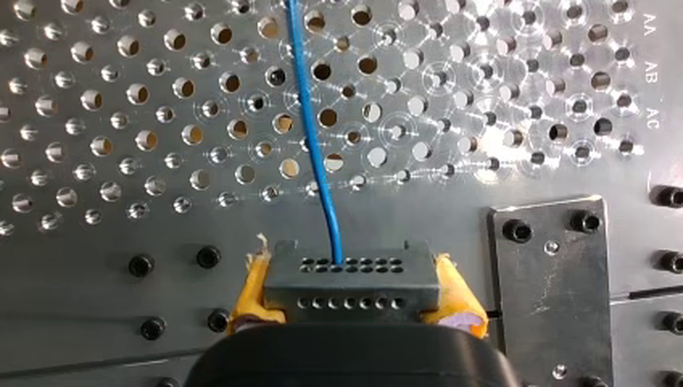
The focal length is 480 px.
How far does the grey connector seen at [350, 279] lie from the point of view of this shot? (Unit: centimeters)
11.1
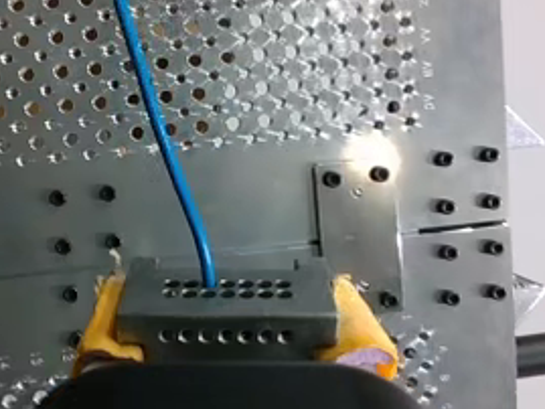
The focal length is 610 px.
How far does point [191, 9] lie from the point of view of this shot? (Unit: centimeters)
36.4
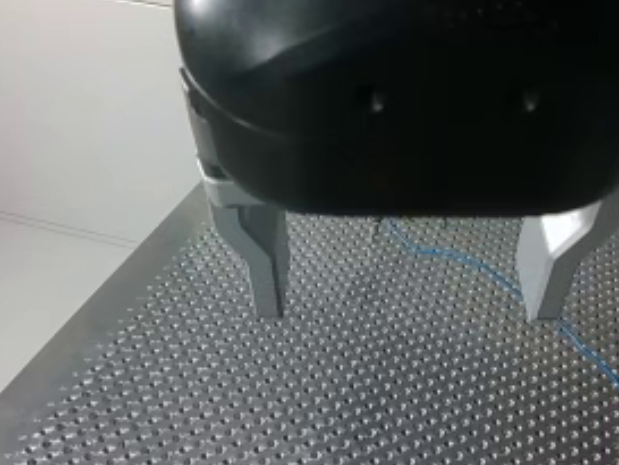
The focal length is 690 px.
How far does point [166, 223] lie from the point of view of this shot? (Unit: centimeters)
88.3
